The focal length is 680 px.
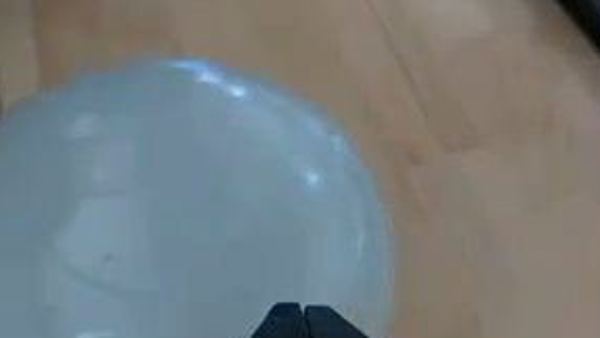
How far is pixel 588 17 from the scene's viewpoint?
1.262 ft

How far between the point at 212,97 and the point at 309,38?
10.02 inches

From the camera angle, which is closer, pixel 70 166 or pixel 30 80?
pixel 70 166

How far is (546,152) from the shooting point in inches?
13.45

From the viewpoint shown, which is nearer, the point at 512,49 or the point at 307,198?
the point at 307,198

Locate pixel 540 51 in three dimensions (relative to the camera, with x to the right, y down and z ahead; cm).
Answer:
(12.5, -6.1, 38.1)

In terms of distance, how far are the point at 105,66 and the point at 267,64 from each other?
0.091m

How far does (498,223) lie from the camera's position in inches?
12.54

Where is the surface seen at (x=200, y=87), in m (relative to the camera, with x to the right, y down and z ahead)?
(-0.021, -0.017, 0.145)

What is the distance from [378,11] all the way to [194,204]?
295 millimetres

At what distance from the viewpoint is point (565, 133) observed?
1.143 feet

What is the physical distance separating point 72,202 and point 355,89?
25.2 centimetres

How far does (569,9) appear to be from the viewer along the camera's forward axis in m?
0.397

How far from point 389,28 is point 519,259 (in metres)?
0.154

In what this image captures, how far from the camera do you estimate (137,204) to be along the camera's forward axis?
0.131 m

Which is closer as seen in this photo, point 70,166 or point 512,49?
point 70,166

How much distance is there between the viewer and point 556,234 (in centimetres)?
31.4

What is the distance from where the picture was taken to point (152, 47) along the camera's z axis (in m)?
0.390

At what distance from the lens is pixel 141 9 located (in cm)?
40.9

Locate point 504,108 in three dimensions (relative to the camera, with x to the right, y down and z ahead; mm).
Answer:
(101, -30, 358)

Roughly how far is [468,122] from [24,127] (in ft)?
0.837
